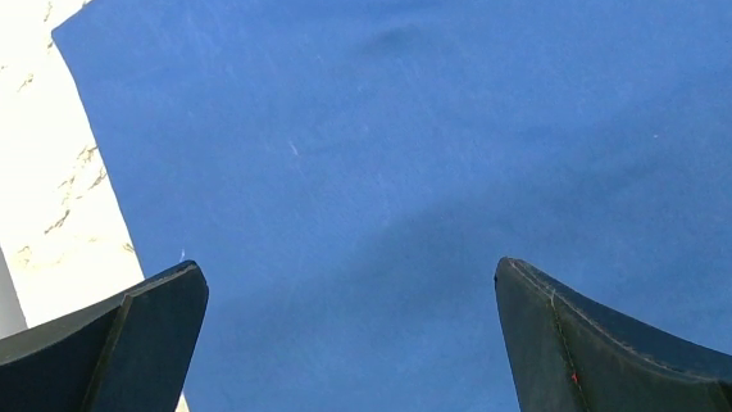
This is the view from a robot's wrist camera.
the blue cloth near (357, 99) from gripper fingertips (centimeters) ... 14.0
